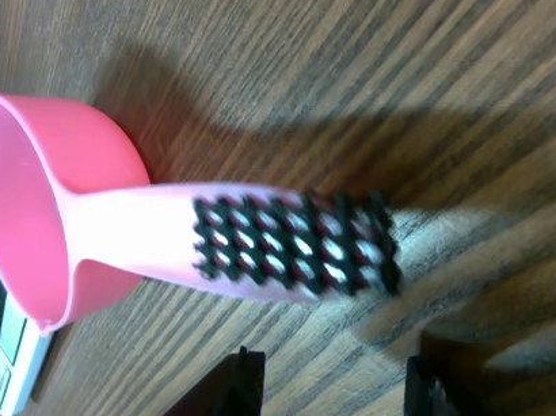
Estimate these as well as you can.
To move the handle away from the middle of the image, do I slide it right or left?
left

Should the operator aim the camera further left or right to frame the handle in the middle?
left

